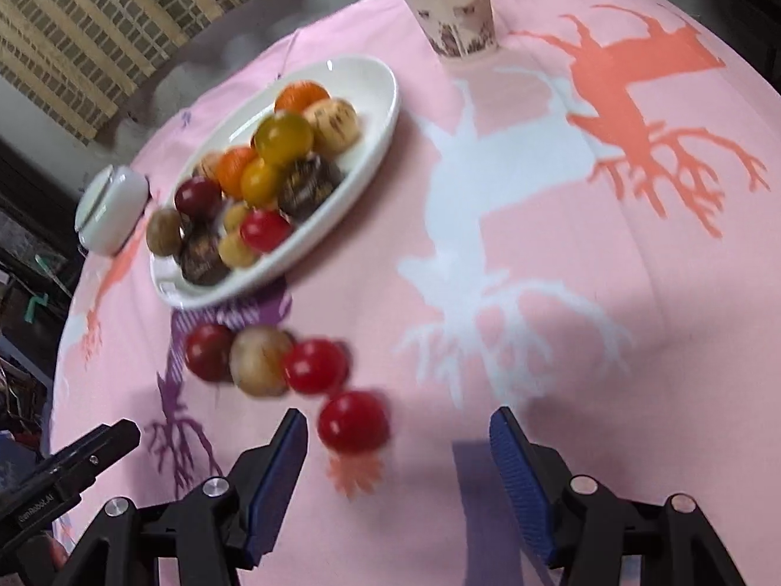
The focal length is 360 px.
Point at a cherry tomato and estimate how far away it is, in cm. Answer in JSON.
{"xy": [351, 423], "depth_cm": 15.3}
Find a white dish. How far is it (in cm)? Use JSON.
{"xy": [357, 79], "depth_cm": 25.5}
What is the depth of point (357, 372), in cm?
18.5
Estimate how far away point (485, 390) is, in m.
0.15
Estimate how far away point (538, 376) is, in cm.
14.6
